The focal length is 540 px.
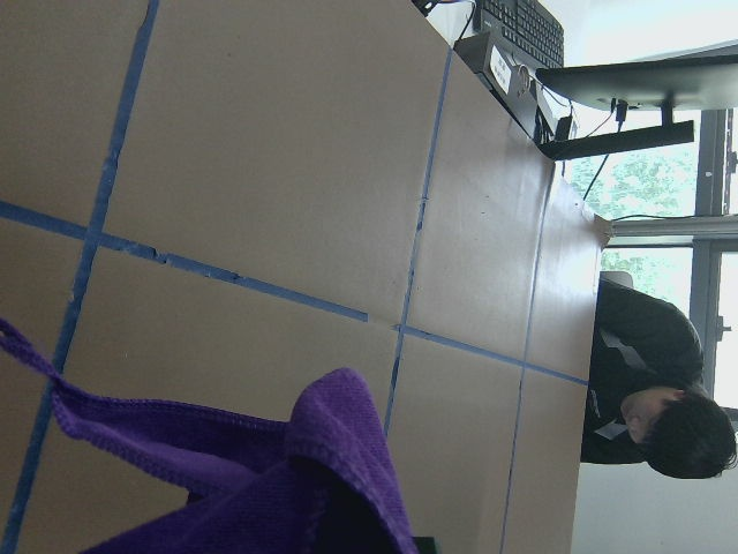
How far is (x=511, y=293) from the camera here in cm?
94.2

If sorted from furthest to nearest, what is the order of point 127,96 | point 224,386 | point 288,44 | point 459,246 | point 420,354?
point 459,246 > point 420,354 > point 288,44 > point 224,386 > point 127,96

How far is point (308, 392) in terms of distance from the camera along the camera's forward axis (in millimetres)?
185

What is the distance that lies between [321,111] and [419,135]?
18.4 cm

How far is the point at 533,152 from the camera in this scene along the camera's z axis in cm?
99.7

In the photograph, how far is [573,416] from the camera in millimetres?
1229

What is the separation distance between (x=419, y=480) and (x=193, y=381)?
0.396m

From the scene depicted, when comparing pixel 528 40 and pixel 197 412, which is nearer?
pixel 197 412

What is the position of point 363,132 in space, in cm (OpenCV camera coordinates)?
(-0.7, -16.9, 61.4)

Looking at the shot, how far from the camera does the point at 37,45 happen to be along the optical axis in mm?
351

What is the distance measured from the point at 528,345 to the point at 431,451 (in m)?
0.356

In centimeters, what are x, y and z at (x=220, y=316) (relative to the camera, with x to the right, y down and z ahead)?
(-13.0, 3.2, 46.9)

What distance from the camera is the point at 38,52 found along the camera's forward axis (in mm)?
351

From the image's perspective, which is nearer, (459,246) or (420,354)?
(420,354)

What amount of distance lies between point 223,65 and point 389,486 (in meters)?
0.412

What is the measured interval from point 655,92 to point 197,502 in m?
0.995

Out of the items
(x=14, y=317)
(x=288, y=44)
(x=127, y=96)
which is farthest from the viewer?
(x=288, y=44)

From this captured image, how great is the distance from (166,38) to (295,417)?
0.371m

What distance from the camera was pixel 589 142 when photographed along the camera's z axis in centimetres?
106.5

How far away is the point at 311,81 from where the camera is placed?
0.547 meters

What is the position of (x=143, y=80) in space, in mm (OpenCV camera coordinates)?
(-172, -152, 408)

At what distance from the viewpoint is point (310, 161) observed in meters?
0.549

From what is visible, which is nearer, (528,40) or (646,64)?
(646,64)
